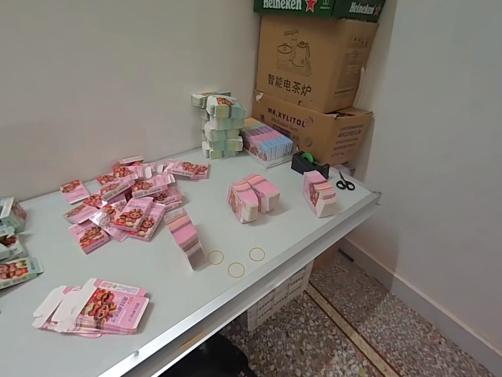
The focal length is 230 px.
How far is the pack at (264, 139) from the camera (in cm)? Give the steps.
Opposite edges: (240, 130), (291, 159)
Physical size across the view ≈ 27.4 cm
Size in the image = √((291 − 240)² + (159 − 130)²) = 59 px
Depth = focal length × physical size / size in the image = 230 × 27.4 / 59 = 106.8 cm
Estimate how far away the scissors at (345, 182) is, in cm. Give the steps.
Opposite edges: (338, 172), (355, 188)
Physical size across the view ≈ 9.0 cm
Size in the image = √((355 − 338)² + (188 − 172)²) = 23 px
Depth = focal length × physical size / size in the image = 230 × 9.0 / 23 = 90.0 cm
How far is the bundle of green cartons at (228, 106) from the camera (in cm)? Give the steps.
Opposite edges: (206, 106), (245, 110)
Physical size across the view ≈ 16.0 cm
Size in the image = √((245 − 206)² + (110 − 106)²) = 39 px
Depth = focal length × physical size / size in the image = 230 × 16.0 / 39 = 94.4 cm
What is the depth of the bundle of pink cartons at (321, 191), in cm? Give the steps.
Opposite edges: (308, 171), (330, 215)
Physical size across the view ≈ 16.4 cm
Size in the image = √((330 − 308)² + (215 − 171)²) = 49 px
Depth = focal length × physical size / size in the image = 230 × 16.4 / 49 = 77.0 cm
